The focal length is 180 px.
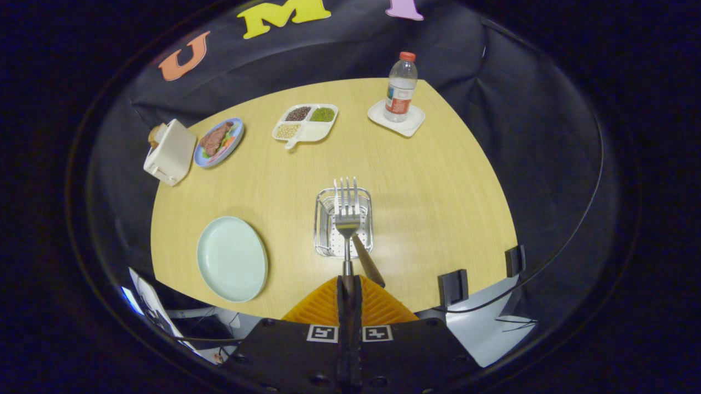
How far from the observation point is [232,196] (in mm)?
363

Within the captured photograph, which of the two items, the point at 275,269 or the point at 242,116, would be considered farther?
the point at 242,116

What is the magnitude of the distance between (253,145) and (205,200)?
0.730 feet

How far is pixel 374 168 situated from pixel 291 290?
32.3cm

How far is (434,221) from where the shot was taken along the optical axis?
307 millimetres

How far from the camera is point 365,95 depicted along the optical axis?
484 mm

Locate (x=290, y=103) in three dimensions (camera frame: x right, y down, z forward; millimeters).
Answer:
(-205, -364, 498)

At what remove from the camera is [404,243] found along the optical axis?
29.5cm

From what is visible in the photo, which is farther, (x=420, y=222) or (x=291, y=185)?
(x=291, y=185)

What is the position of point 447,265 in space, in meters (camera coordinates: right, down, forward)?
(0.179, 0.143, 0.268)

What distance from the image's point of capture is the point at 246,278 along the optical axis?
27.5 centimetres

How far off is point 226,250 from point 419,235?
0.402 m

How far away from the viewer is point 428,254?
28.2 cm

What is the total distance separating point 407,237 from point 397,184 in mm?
122

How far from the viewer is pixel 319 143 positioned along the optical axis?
1.327 ft

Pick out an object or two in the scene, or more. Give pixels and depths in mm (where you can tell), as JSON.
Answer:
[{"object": "wooden table", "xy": [439, 181], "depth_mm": 341}, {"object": "white coaster", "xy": [407, 127], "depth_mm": 394}, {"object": "white divided tray", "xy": [304, 124], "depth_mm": 416}, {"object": "wire cutlery holder", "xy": [335, 240]}, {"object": "cream toaster", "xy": [169, 152]}, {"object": "pale green plate", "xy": [232, 258], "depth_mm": 294}]

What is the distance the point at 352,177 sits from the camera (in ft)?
1.175

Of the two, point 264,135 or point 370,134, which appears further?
point 264,135
